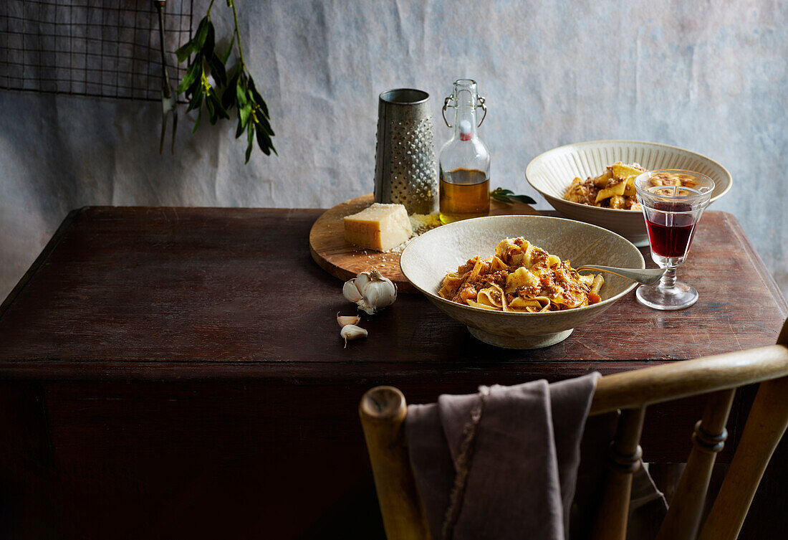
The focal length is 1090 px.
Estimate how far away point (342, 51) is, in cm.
174.0
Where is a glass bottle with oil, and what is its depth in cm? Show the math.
Pixel: (463, 158)
Opposite edges: (463, 217), (465, 79)
Size in pixels = √((465 − 463)² + (217 − 79)²) = 138 px
Actual size ≈ 17.5 cm
Distance from the camera = focal length × actual size / size in pixels = 1090 × 17.5 / 138 = 138.2 cm
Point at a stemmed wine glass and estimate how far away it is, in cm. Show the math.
Pixel: (670, 230)
Opposite edges: (666, 309), (675, 168)
Size in pixels = √((675 − 666)² + (309 − 168)²) = 141 px
Actual size ≈ 15.5 cm
Distance from the camera = focal length × actual size / size in pixels = 1090 × 15.5 / 141 = 119.8 cm
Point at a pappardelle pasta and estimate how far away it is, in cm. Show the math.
Pixel: (520, 281)
Opposite edges: (444, 278), (602, 283)
Size in pixels = √((602 − 444)² + (283 − 278)²) = 158 px
Actual size ≈ 16.5 cm
Distance from the camera = focal length × actual size / size in pixels = 1090 × 16.5 / 158 = 113.8 cm
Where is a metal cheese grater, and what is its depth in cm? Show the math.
Pixel: (405, 151)
Opposite edges: (402, 88), (410, 213)
Size in pixels = √((410 − 402)² + (213 − 88)²) = 125 px
Actual size ≈ 16.0 cm
Distance from the camera = focal length × actual size / size in pixels = 1090 × 16.0 / 125 = 139.5 cm
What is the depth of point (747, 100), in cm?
177.7
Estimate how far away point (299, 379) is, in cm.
112.7
